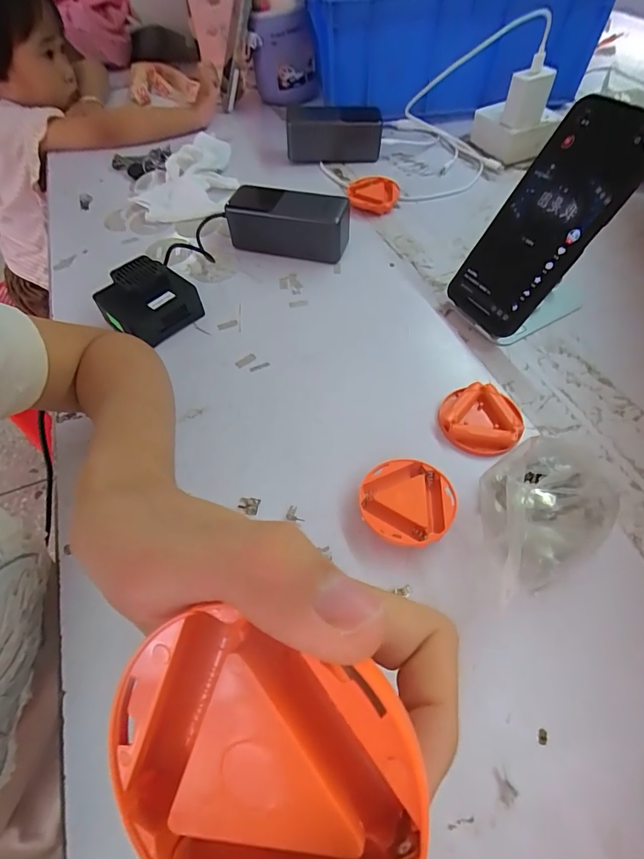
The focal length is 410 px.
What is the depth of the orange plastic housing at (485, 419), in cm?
33.1
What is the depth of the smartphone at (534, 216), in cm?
34.2
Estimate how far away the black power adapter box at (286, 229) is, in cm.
45.8
